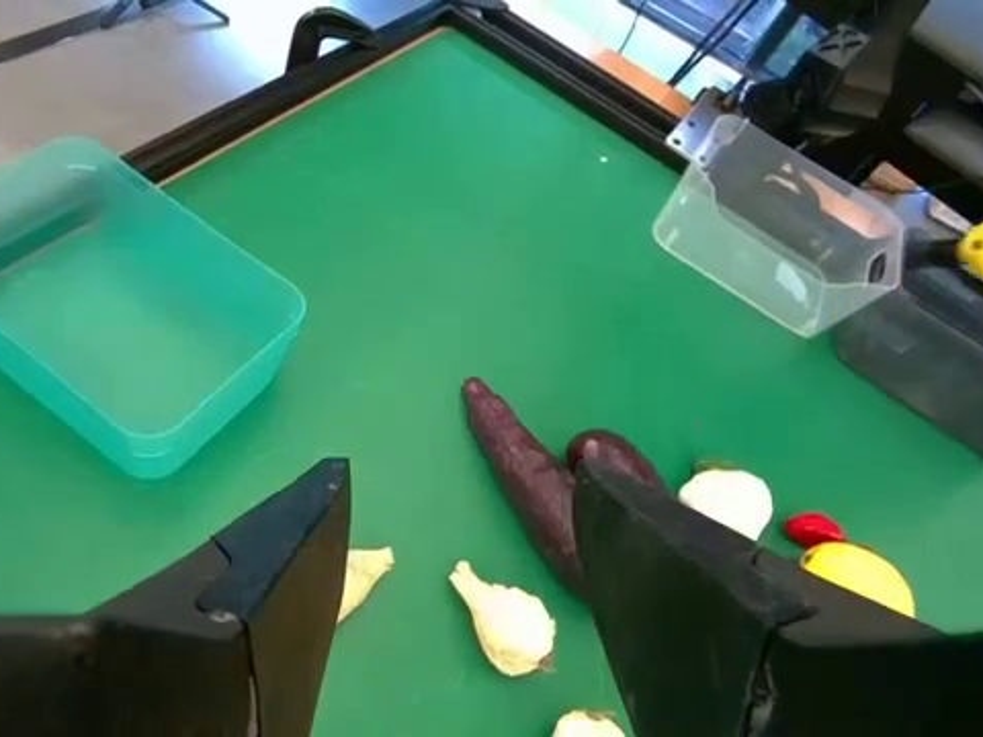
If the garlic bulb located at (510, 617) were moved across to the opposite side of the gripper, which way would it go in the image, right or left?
left
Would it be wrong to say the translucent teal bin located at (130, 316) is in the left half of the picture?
no
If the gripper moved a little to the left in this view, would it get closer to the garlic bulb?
no
